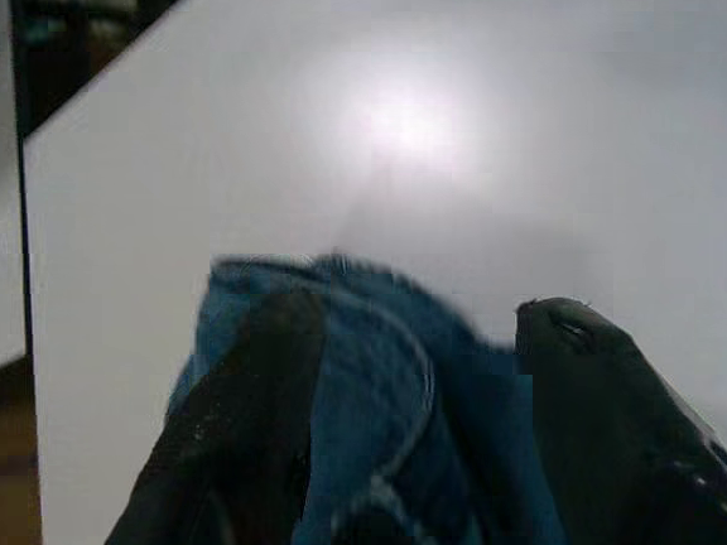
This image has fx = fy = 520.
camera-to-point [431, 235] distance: 26 centimeters.
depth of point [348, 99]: 29 centimeters.
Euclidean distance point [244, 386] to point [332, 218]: 23 centimeters.
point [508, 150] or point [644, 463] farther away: Point [508, 150].
